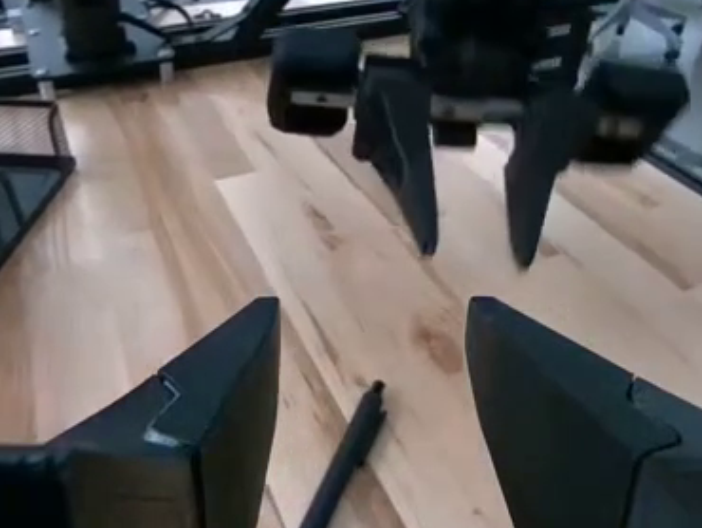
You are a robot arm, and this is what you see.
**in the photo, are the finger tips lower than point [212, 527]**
no

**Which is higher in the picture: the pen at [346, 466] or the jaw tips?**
the jaw tips

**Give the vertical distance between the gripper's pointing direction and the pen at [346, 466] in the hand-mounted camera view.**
down 133 mm

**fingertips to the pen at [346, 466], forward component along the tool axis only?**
116 mm

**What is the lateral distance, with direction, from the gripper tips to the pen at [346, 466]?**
left 4 mm

